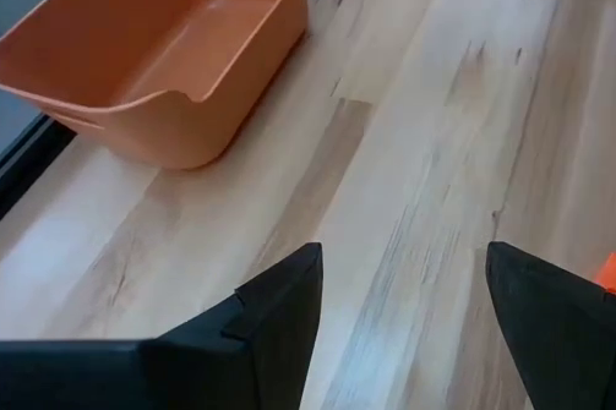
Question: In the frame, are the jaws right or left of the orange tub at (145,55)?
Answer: Right

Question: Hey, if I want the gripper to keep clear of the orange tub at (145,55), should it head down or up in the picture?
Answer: Down

